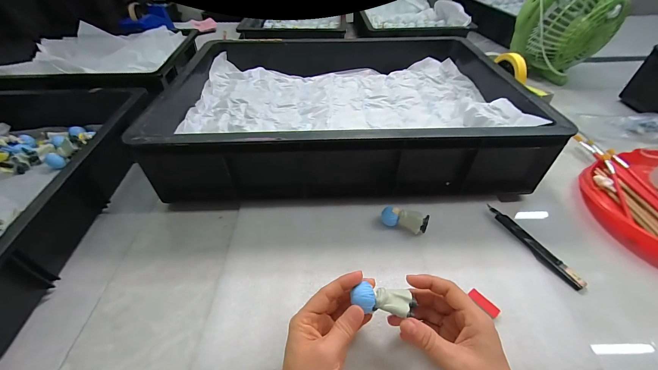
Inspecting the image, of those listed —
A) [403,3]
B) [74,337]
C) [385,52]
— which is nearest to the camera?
[74,337]

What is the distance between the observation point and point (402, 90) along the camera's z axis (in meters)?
0.583

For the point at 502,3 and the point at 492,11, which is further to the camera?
the point at 502,3

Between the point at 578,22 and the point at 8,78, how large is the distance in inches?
47.38

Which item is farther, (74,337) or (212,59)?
(212,59)

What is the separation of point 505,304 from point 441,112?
0.338 m

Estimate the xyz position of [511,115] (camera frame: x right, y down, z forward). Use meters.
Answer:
(0.271, -0.103, 0.416)

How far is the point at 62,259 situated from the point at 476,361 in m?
0.485

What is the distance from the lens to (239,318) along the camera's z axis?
0.313 meters

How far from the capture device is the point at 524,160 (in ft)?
1.324

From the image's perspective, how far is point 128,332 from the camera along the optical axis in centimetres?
30.8

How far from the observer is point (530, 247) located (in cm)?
37.4

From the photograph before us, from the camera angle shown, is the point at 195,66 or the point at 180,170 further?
the point at 195,66

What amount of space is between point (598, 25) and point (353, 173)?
0.675 m

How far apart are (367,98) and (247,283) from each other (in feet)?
1.319

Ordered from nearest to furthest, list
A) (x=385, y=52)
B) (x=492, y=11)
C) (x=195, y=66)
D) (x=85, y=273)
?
(x=85, y=273) < (x=195, y=66) < (x=385, y=52) < (x=492, y=11)

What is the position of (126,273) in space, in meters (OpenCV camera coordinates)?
(-0.261, 0.114, 0.361)

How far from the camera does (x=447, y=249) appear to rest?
37.7cm

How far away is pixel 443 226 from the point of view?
40.1 cm

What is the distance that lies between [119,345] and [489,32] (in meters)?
1.272

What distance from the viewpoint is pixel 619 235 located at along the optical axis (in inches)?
15.32

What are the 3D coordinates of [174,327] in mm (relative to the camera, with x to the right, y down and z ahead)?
(-171, 158, 310)

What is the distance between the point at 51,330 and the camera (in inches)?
12.16
